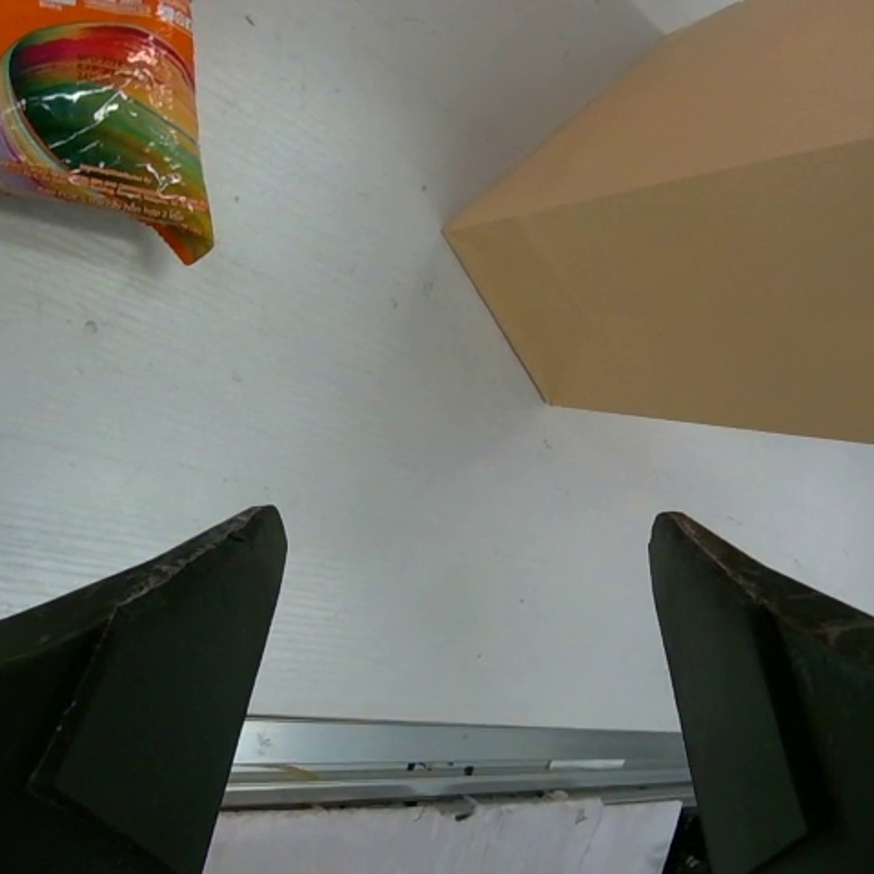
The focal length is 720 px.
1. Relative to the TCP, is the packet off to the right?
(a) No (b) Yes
(a) No
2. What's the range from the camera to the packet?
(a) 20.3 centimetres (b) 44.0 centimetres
(a) 20.3 centimetres
